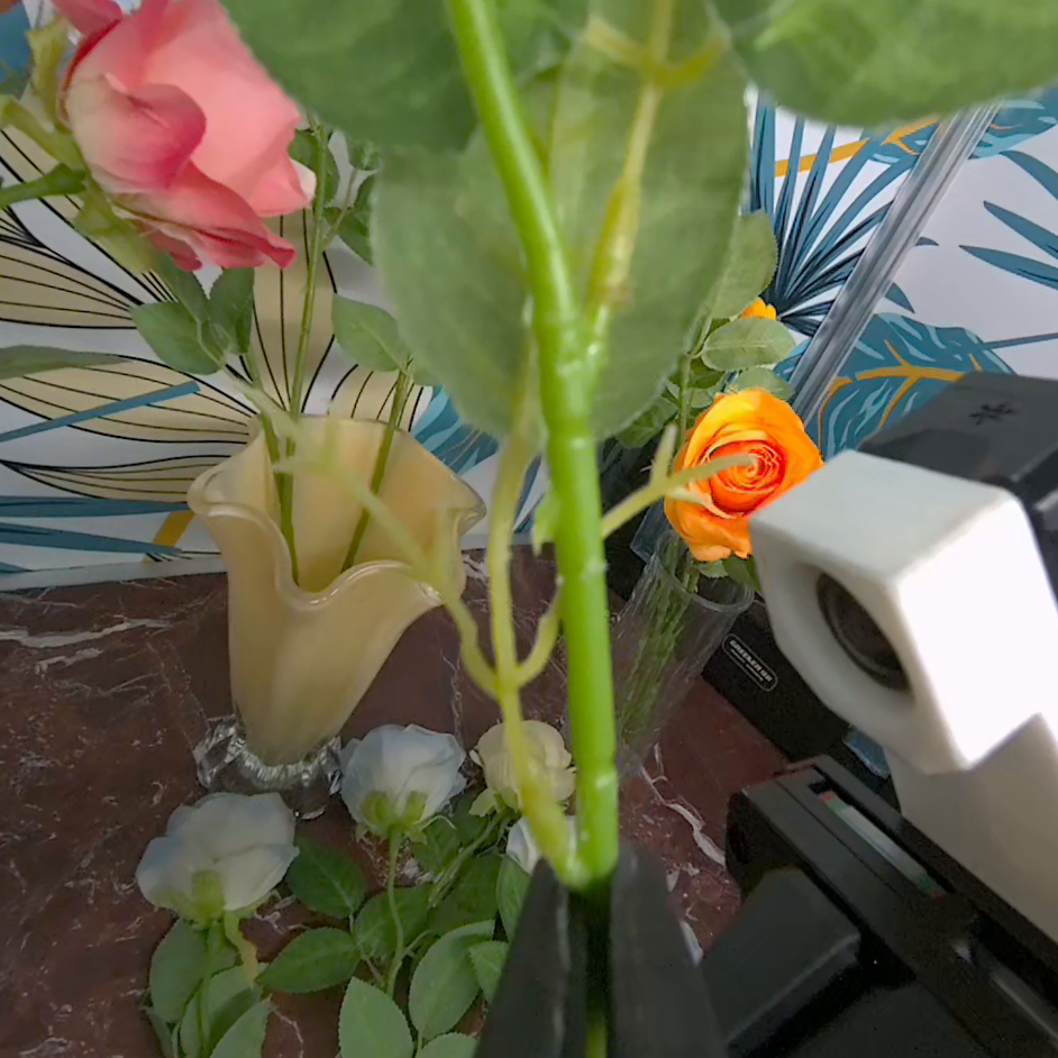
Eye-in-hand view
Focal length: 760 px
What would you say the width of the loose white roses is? 6.8 centimetres
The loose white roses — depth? 40.9 centimetres
